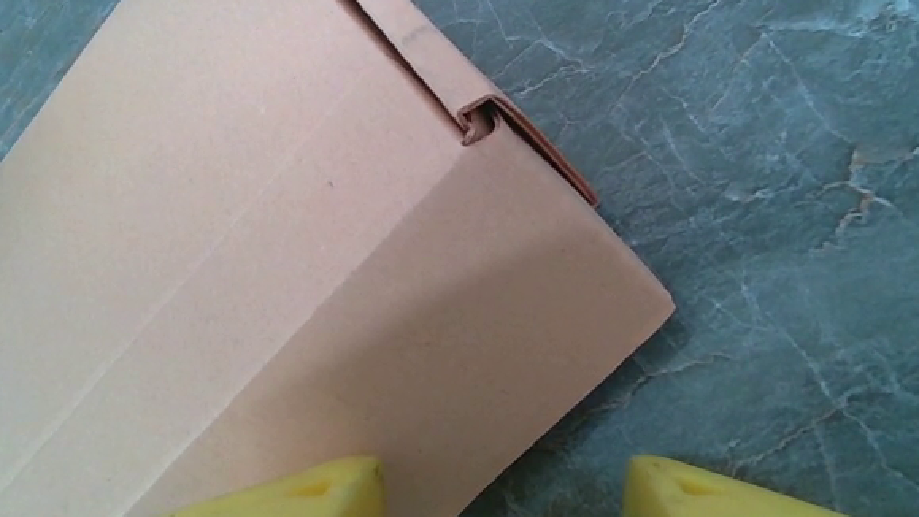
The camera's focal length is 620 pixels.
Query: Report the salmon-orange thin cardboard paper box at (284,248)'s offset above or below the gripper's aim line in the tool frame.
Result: 0.032 metres up.
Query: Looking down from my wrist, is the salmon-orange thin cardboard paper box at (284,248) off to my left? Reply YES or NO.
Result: YES
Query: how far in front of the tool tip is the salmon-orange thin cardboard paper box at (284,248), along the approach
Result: 0.017 metres.
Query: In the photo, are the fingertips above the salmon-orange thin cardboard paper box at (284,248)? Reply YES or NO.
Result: NO.
